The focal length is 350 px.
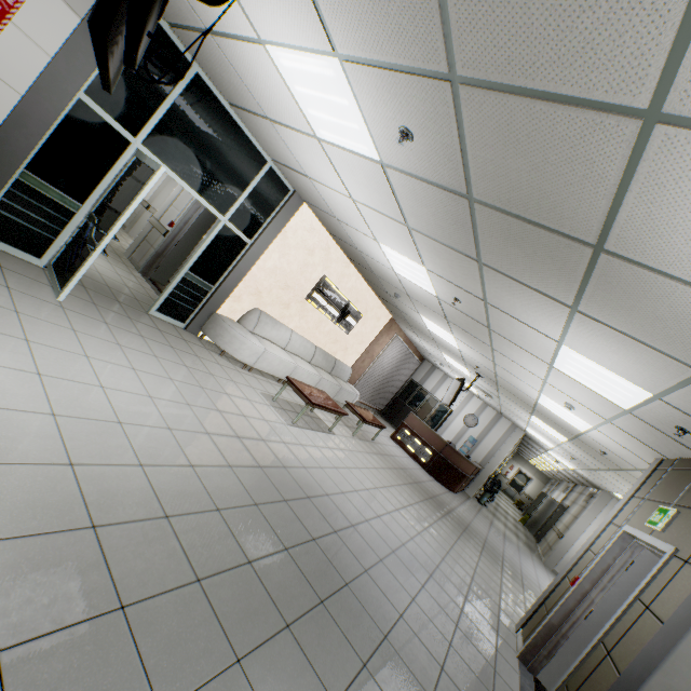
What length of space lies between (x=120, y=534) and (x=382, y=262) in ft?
18.1

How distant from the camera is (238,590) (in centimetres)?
233

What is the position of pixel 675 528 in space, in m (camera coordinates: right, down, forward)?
(3.21, 1.78, 3.36)

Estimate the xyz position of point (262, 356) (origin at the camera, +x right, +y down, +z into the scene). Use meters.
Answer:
(-1.65, 0.23, 6.92)

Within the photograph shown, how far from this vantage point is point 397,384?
1520 cm

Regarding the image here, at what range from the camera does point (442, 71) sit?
1958 mm

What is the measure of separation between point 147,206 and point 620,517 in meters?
13.4

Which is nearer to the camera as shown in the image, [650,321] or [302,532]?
[650,321]

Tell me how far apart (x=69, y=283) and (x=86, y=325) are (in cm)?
53

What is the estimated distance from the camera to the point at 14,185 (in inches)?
155

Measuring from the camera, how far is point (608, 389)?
4.18 metres

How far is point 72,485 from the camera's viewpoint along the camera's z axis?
7.03ft

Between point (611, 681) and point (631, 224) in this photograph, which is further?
point (611, 681)

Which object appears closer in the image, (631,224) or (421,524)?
(631,224)

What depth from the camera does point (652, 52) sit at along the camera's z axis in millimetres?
1261

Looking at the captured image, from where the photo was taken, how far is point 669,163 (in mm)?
1541

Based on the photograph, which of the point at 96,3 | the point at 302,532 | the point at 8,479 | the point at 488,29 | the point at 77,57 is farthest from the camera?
the point at 77,57

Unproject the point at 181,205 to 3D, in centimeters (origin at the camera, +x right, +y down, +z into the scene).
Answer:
(-371, -317, 784)

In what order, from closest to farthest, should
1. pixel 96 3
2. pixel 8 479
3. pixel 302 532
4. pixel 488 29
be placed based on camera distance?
pixel 96 3 → pixel 488 29 → pixel 8 479 → pixel 302 532

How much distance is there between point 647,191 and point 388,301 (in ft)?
26.0

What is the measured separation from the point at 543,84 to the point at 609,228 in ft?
3.19

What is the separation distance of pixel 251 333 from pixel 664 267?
20.8ft

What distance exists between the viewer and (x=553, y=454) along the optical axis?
1306 centimetres
